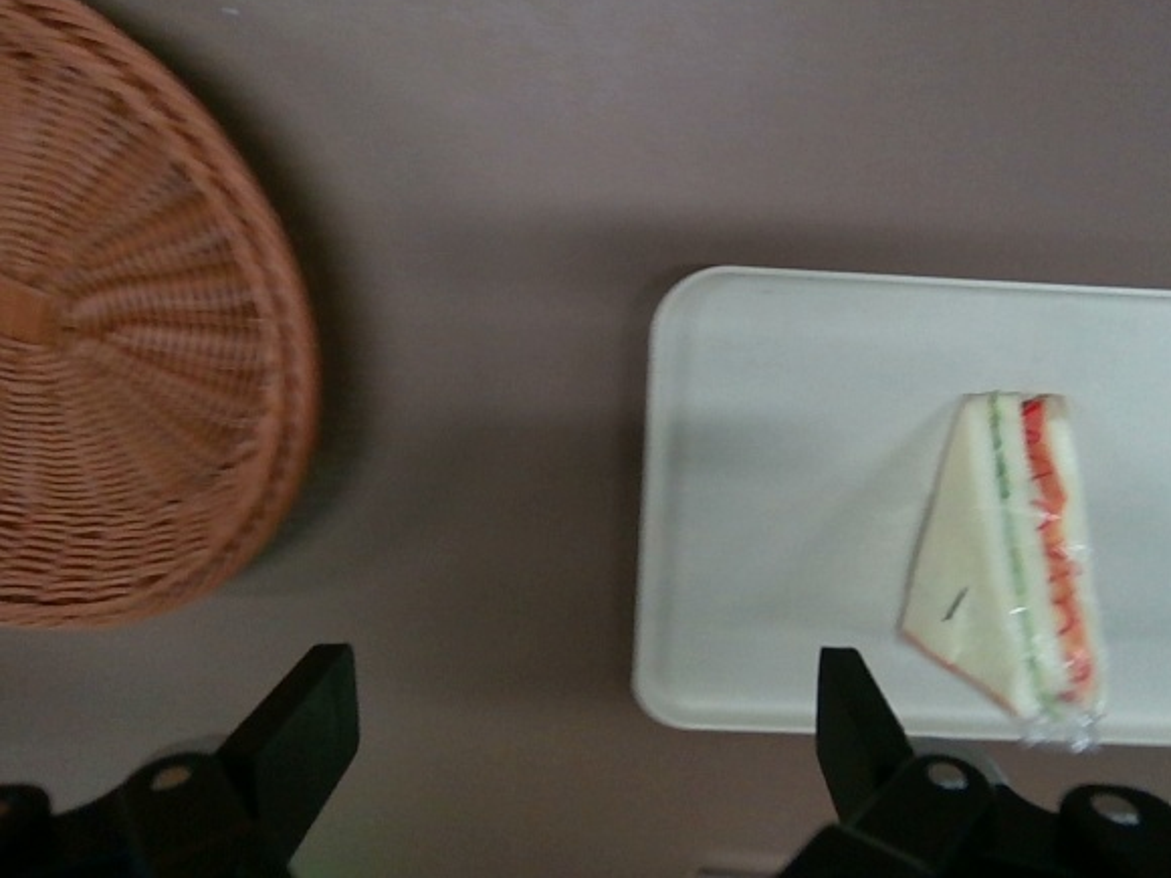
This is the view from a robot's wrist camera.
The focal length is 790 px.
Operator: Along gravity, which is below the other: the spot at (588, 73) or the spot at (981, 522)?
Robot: spot at (588, 73)
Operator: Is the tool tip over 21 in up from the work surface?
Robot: no
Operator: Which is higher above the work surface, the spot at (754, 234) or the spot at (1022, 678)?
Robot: spot at (1022, 678)
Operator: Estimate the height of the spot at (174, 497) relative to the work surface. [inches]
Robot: 0.7
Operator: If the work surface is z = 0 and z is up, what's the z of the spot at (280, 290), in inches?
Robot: 2.4
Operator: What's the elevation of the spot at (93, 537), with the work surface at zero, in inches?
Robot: 0.9
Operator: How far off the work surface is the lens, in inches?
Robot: 14.2
